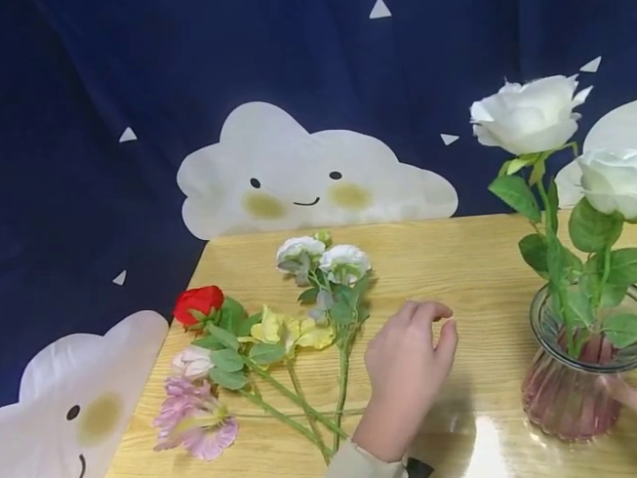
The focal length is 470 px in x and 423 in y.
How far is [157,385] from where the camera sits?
70.0 cm

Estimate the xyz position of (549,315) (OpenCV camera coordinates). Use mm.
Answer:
(197, 73, 371)

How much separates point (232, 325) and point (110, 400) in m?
0.175

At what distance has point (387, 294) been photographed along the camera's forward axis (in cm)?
67.1

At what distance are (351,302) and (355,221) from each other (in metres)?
0.208

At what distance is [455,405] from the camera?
529 mm

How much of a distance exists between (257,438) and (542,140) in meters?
0.510

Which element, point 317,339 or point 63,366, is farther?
point 317,339

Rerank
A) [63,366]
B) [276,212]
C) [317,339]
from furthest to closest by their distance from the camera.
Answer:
[276,212] → [317,339] → [63,366]

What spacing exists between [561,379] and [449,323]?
13.6 cm

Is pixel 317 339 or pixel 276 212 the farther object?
pixel 276 212

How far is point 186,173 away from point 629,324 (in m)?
0.643

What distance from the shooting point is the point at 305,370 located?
2.078 ft

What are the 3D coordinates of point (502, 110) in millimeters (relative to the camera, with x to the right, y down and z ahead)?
(120, -94, 292)

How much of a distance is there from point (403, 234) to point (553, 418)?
0.393 m

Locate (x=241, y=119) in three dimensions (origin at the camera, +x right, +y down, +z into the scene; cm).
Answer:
(-10.0, -17.9, 66.4)

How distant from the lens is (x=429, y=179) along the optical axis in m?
0.678

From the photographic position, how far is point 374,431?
0.360 metres

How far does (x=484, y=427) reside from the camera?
0.506 metres

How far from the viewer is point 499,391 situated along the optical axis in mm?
526

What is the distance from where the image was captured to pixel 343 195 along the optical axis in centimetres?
74.0

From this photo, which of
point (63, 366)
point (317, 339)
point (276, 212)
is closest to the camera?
point (63, 366)
